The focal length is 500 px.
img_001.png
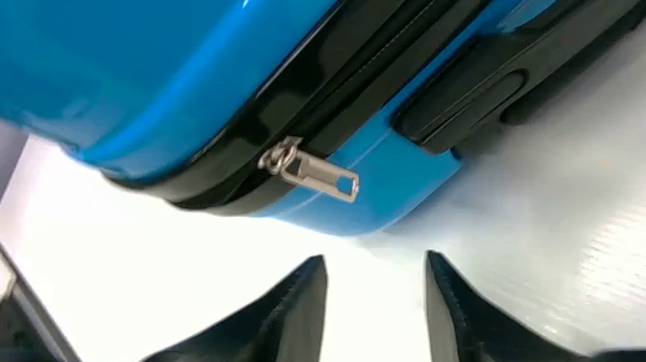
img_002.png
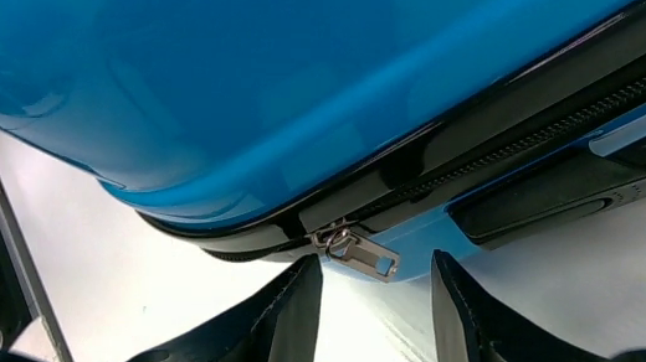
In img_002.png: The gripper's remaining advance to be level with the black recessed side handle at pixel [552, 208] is 1.4 cm.
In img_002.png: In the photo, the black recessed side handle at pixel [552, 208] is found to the right of the gripper.
